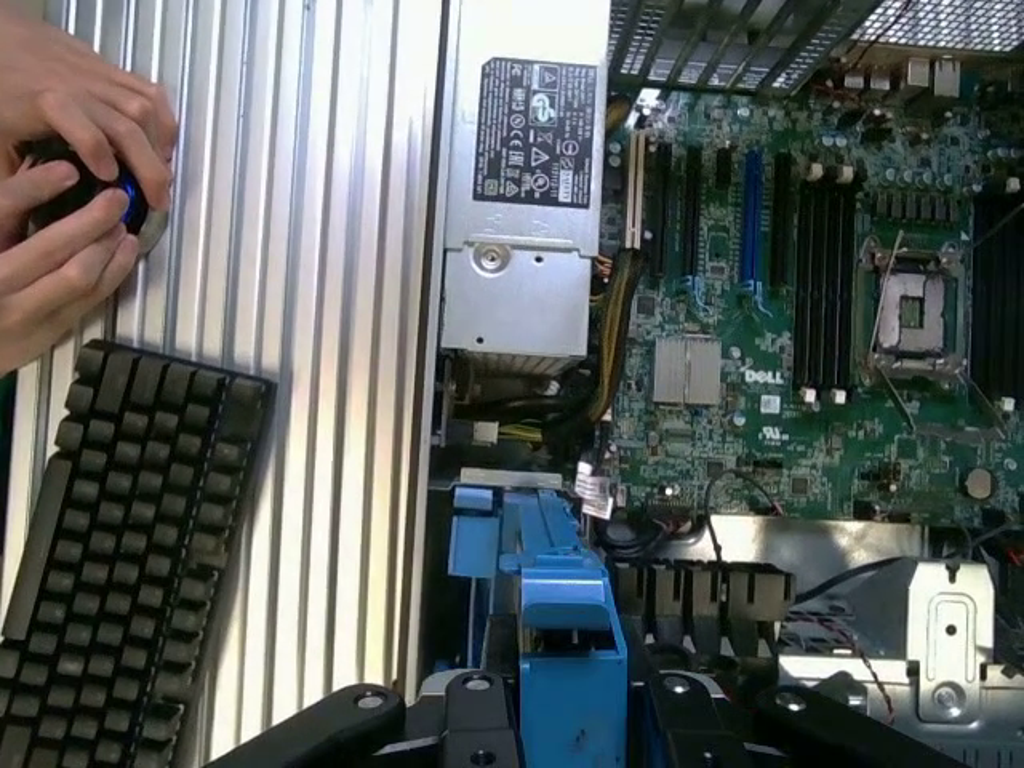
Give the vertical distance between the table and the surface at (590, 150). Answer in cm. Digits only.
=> 15.7
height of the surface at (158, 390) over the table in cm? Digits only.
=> 3.9
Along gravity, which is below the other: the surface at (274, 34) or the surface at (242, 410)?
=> surface at (274, 34)
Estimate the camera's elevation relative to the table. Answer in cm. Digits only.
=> 42.5
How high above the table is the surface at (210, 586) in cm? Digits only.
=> 3.5
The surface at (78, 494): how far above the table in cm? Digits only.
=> 4.5
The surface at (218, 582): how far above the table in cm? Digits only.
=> 2.8
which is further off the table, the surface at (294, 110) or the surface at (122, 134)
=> surface at (122, 134)
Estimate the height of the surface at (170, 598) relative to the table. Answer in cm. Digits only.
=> 3.8
